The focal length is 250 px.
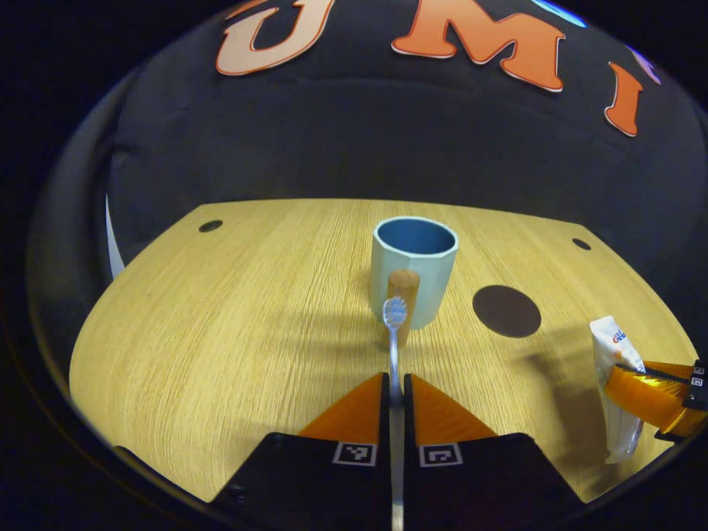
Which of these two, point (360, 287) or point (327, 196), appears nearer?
point (360, 287)

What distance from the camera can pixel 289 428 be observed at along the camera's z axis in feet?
0.514

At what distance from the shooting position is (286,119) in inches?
15.37

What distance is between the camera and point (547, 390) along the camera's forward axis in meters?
0.159

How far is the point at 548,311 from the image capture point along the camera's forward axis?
25.1 cm

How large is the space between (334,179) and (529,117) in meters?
0.468

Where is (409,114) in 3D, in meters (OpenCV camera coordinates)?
(0.092, -0.328, 0.377)

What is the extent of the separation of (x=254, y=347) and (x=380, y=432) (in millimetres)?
190

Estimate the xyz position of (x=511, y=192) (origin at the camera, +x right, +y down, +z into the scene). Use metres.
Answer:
(0.378, -0.210, 0.490)

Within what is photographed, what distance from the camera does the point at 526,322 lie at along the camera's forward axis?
0.788 feet

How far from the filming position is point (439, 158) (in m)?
0.448

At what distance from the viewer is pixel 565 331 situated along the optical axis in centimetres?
21.8

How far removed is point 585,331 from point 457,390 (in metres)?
0.223

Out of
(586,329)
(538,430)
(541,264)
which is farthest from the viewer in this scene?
(541,264)

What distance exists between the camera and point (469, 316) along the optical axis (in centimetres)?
26.1

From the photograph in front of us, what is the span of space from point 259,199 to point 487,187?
552mm

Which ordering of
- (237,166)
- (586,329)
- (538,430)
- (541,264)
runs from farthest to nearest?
(237,166)
(541,264)
(586,329)
(538,430)

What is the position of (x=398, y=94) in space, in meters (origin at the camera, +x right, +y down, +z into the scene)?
(0.064, -0.360, 0.345)

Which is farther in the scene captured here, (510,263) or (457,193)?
(457,193)

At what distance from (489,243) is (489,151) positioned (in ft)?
0.790

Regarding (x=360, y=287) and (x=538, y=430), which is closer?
(x=538, y=430)

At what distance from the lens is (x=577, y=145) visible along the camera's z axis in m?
0.328

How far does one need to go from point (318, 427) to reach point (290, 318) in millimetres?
188
